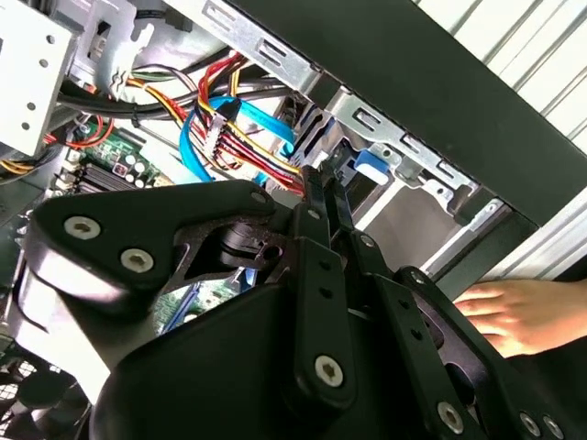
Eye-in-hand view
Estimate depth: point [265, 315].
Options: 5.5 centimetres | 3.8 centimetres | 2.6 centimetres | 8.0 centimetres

8.0 centimetres

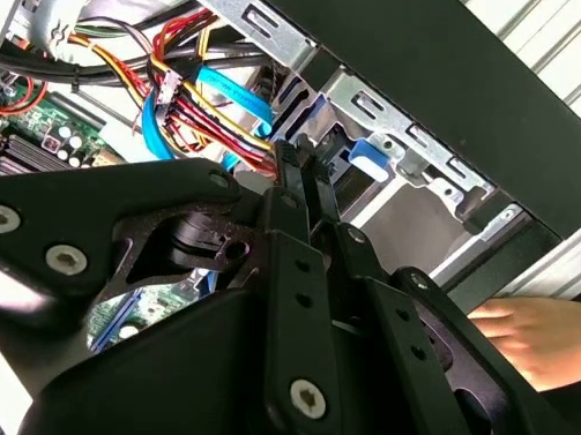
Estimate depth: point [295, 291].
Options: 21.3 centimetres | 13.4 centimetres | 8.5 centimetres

8.5 centimetres

